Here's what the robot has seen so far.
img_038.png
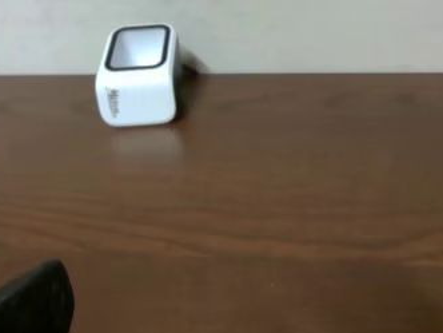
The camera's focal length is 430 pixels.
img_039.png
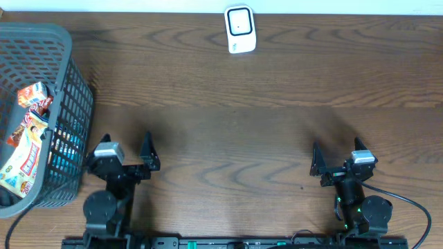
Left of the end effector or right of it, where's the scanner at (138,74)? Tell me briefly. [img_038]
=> Left, that's it.
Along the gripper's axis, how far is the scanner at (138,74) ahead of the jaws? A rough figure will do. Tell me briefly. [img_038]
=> 0.39 metres ahead.
